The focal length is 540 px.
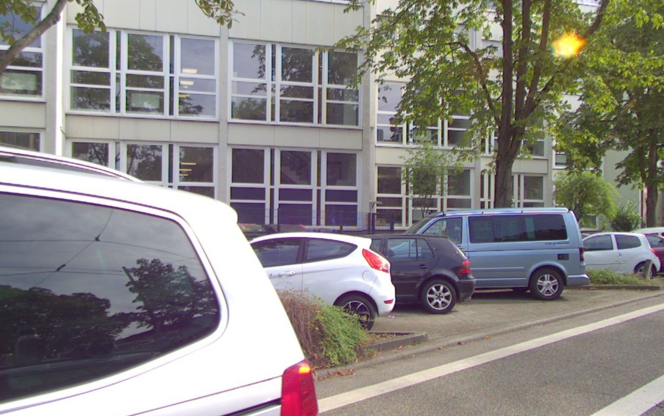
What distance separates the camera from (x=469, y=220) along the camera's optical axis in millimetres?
12276

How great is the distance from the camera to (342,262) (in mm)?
7772

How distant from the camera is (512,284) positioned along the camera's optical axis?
12239mm

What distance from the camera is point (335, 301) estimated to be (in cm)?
776

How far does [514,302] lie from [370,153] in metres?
10.4

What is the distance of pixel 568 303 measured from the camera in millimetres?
11096

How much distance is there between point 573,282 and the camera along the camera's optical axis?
1216 cm

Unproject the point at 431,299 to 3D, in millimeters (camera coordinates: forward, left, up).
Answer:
(9852, -1774, -1569)

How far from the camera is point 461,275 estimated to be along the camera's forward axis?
997 centimetres

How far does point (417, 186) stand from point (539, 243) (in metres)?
11.5

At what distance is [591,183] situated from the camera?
31654mm

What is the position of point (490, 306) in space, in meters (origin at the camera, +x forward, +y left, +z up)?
(10.70, -3.03, -1.82)

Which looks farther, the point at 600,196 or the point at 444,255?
the point at 600,196

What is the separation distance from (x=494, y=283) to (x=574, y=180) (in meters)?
22.3

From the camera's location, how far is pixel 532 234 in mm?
12069

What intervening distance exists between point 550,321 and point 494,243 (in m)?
3.10

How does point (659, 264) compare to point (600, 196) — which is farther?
point (600, 196)

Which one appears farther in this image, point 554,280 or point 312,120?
point 312,120

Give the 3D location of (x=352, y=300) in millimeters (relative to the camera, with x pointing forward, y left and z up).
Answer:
(7604, -285, -1258)

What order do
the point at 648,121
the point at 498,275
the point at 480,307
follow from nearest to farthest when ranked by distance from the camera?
the point at 480,307
the point at 498,275
the point at 648,121

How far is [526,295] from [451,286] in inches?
134

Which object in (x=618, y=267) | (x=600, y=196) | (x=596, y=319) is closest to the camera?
(x=596, y=319)

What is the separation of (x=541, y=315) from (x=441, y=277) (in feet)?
5.62
